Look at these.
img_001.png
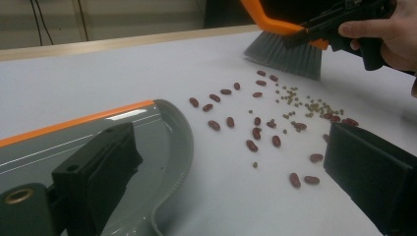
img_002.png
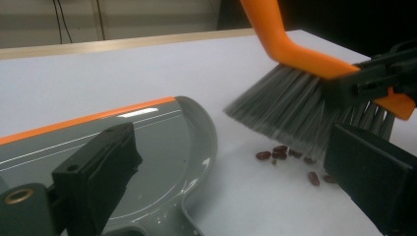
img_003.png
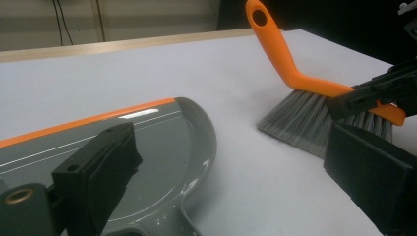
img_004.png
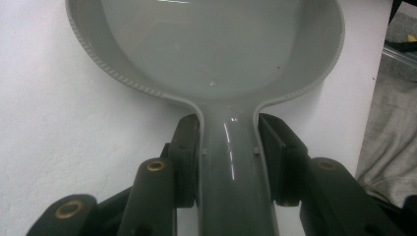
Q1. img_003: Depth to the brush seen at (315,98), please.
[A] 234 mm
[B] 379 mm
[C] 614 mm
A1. [A] 234 mm

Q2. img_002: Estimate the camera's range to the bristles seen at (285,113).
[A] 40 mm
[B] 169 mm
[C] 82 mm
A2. [B] 169 mm

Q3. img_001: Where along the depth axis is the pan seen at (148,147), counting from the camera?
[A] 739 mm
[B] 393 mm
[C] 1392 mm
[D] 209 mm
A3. [D] 209 mm

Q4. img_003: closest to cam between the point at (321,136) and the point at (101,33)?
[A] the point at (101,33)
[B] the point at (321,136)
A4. [B] the point at (321,136)

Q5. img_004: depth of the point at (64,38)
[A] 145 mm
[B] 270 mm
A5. [A] 145 mm

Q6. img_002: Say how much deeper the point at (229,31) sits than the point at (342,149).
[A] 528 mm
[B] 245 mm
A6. [A] 528 mm

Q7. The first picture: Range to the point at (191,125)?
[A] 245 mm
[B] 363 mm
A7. [A] 245 mm

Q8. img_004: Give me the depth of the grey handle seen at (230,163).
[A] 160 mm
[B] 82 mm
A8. [B] 82 mm

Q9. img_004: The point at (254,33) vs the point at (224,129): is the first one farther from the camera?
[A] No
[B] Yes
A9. [B] Yes

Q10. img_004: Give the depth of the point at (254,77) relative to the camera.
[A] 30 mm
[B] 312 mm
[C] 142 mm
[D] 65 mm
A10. [C] 142 mm

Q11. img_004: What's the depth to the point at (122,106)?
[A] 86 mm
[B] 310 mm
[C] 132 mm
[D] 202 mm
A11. [C] 132 mm

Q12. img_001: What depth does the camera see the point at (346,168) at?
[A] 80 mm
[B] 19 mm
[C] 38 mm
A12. [A] 80 mm

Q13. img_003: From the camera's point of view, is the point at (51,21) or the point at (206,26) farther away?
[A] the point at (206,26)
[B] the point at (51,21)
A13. [A] the point at (206,26)

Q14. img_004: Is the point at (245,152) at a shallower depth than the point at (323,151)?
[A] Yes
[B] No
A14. [A] Yes

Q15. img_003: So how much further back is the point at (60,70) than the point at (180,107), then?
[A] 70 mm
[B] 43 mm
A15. [B] 43 mm

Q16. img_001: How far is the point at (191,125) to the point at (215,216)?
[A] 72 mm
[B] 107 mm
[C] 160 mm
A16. [B] 107 mm

